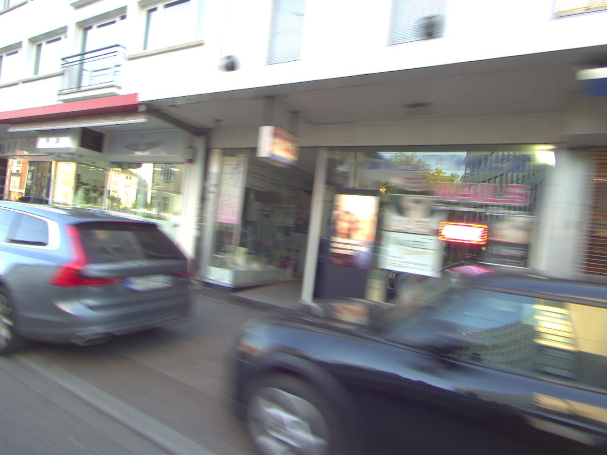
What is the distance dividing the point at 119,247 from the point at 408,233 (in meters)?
4.26

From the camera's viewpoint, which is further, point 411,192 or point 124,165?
point 124,165

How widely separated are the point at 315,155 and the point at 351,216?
5.49 ft

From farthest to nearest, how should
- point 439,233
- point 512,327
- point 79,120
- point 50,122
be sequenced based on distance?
point 50,122, point 79,120, point 439,233, point 512,327

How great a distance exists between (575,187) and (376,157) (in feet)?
10.2

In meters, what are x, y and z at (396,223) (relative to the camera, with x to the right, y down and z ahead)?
(1.52, -0.06, 6.21)

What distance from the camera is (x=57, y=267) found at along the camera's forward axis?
10.7 ft

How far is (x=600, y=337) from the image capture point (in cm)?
238

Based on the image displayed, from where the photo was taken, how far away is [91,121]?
8.16 meters

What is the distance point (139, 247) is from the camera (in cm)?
387

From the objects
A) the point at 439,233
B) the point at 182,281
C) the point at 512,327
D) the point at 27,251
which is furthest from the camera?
the point at 439,233

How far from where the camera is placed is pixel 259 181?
30.6ft

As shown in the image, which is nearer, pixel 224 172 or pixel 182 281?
pixel 182 281

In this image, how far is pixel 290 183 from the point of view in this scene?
10530mm

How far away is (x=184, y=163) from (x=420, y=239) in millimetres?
5500

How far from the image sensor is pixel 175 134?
8.47 meters

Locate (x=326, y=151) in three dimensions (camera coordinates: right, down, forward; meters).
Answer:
(0.42, -1.32, 6.84)

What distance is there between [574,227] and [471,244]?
121 centimetres

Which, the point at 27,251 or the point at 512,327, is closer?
the point at 512,327

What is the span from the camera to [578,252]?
4.92 m

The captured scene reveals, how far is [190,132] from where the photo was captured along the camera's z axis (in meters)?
8.09

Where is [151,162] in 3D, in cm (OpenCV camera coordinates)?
(-376, -153, 913)

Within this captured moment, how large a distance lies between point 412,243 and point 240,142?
13.1 feet
